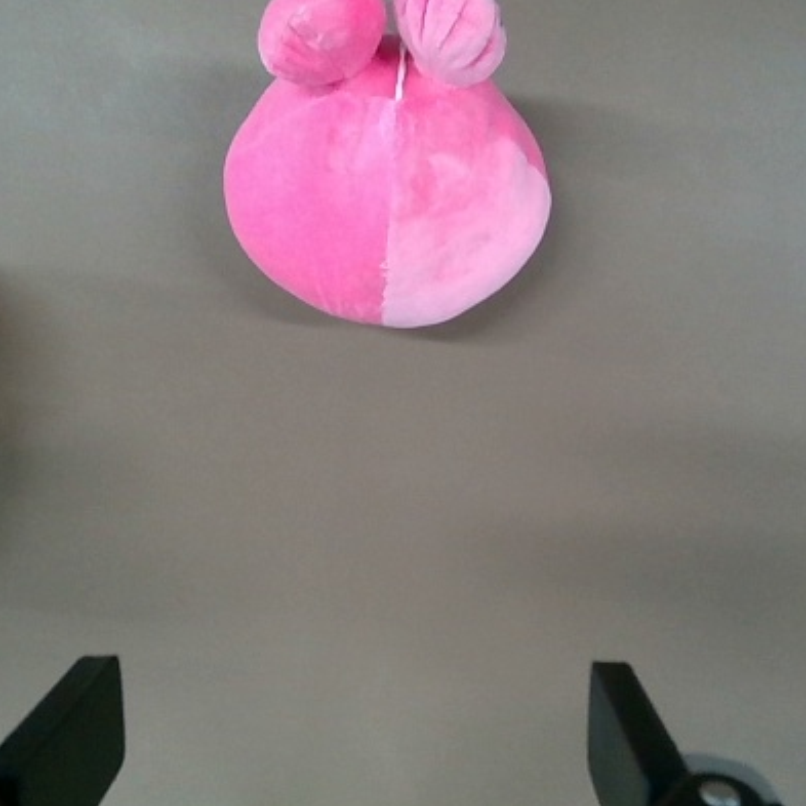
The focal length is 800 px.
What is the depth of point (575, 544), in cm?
58.2
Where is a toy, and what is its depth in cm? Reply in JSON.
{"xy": [386, 175], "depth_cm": 38.4}
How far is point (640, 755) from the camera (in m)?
0.116
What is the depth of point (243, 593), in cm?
59.7
